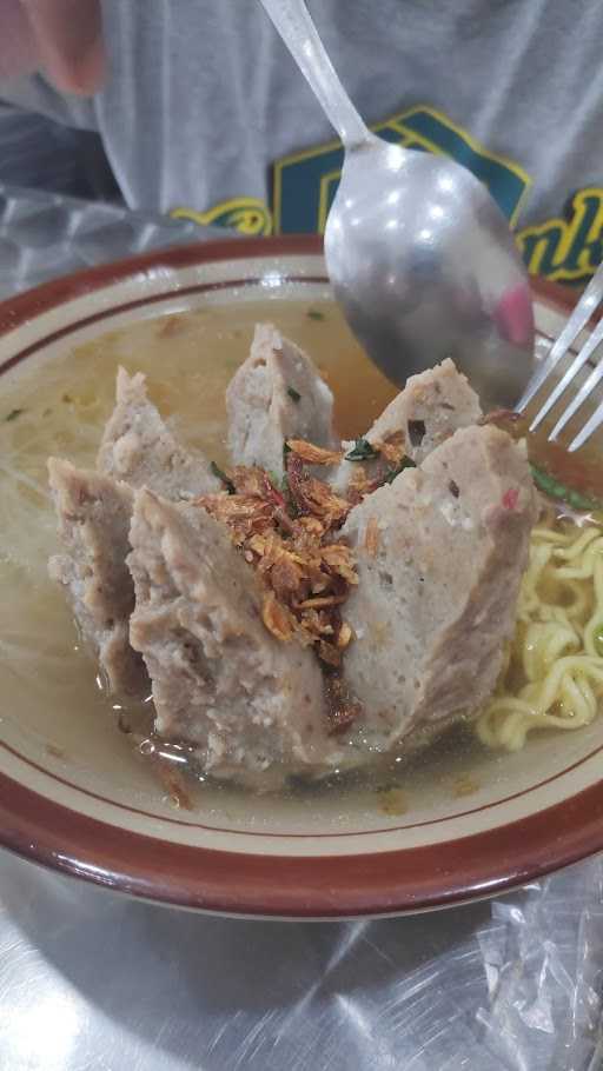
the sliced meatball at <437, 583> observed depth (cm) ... 24.8
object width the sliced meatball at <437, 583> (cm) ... 3.7
